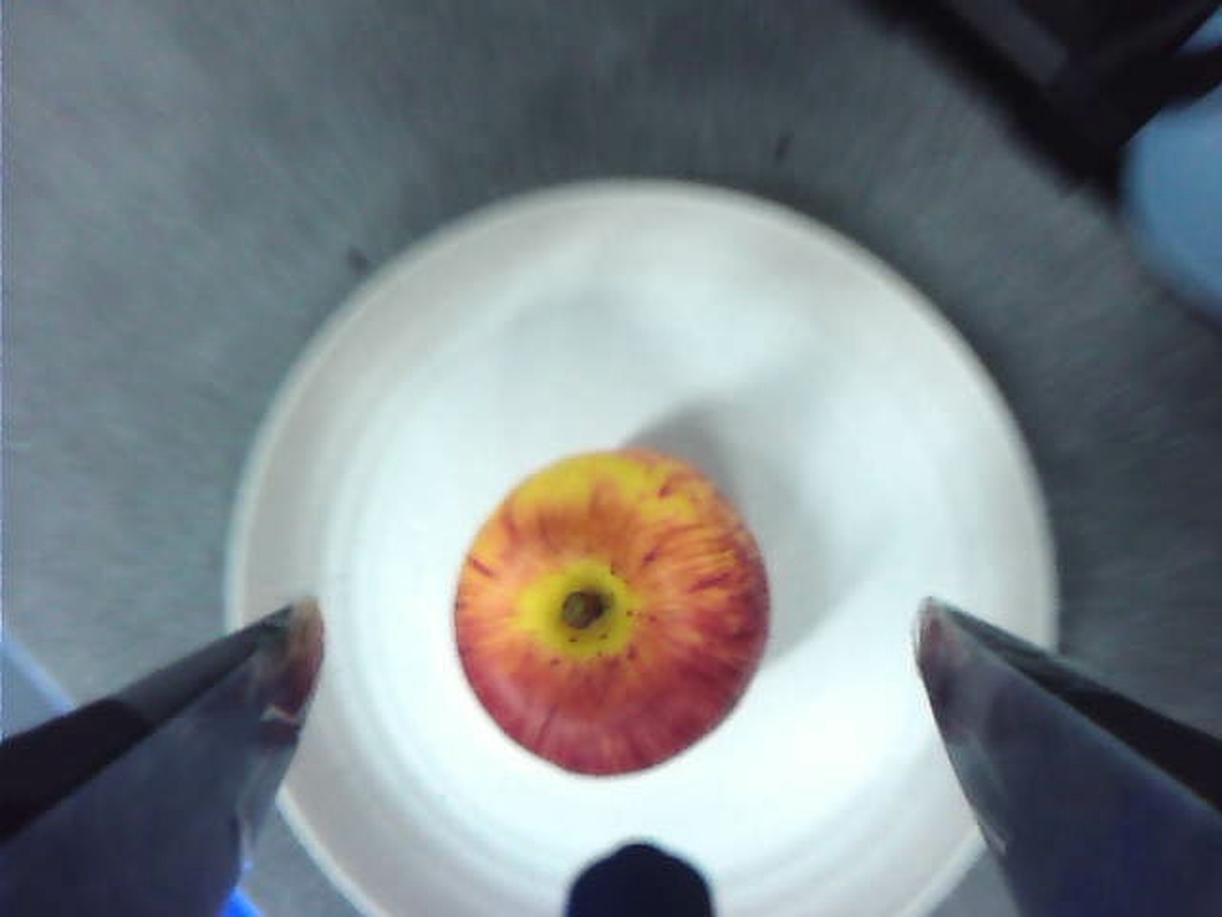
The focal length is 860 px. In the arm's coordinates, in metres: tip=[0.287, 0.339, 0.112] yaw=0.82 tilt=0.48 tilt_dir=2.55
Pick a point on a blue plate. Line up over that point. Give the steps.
Blue plate: pixel (1173, 190)
Going straight down, the gripper lands at: (637, 608)
Gap right in the picture ≈ 0.125 m
Gap up in the picture ≈ 0.099 m
Picture right, in the arm's axes = (cos(yaw), sin(yaw)) = (cos(0.82), sin(0.82)) = (0.682, 0.731)
Picture up, in the arm's axes = (-sin(yaw), cos(yaw)) = (-0.731, 0.682)
Move = gap right × picture right + gap up × picture up = 0.125 × (0.682, 0.731) + 0.099 × (-0.731, 0.682) = (0.013, 0.159) m
Goal = tip + move = (0.287, 0.339) + (0.013, 0.159) = (0.300, 0.498) m
Distance to move = √(0.013² + 0.159²) = 0.160 m
Lined up before moving (within 0.02 m)? 0.160 ≥ 0.02, so no
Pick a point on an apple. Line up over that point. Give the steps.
Apple: pixel (611, 610)
Going straight down, the gripper lands at: (637, 608)
Gap right in the picture ≈ -0.005 m
Gap up in the picture ≈ -0.001 m
Picture right, in the arm's axes = (cos(yaw), sin(yaw)) = (cos(0.82), sin(0.82)) = (0.682, 0.731)
Picture up, in the arm's axes = (-sin(yaw), cos(yaw)) = (-0.731, 0.682)
Move = gap right × picture right + gap up × picture up = -0.005 × (0.682, 0.731) + (-0.001) × (-0.731, 0.682) = (-0.003, -0.004) m
Goal = tip + move = (0.287, 0.339) + (-0.003, -0.004) = (0.284, 0.335) m
Distance to move = √((-0.003)² + (-0.004)²) = 0.005 m
Lined up before moving (within 0.02 m)? 0.005 < 0.02, so yes
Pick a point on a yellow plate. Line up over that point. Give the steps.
Yellow plate: pixel (422, 383)
Going straight down, the gripper lands at: (637, 608)
Gap right in the picture ≈ -0.064 m
Gap up in the picture ≈ 0.057 m
Picture right, in the arm's axes = (cos(yaw), sin(yaw)) = (cos(0.82), sin(0.82)) = (0.682, 0.731)
Picture up, in the arm's axes = (-sin(yaw), cos(yaw)) = (-0.731, 0.682)
Move = gap right × picture right + gap up × picture up = -0.064 × (0.682, 0.731) + 0.057 × (-0.731, 0.682) = (-0.085, -0.008) m
Goal = tip + move = (0.287, 0.339) + (-0.085, -0.008) = (0.202, 0.331) m
Distance to move = √((-0.085)² + (-0.008)²) = 0.085 m
Lined up before moving (within 0.02 m)? 0.085 ≥ 0.02, so no
